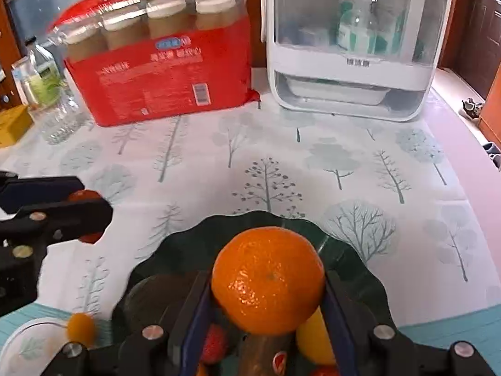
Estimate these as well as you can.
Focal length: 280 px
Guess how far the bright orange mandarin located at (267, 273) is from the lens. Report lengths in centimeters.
I'd estimate 10.2 centimeters.
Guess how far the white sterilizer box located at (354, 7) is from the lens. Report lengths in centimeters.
I'd estimate 29.4 centimeters.
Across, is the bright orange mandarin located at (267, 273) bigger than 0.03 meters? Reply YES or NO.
YES
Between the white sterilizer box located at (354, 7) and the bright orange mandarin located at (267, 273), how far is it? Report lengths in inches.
I get 14.4 inches.
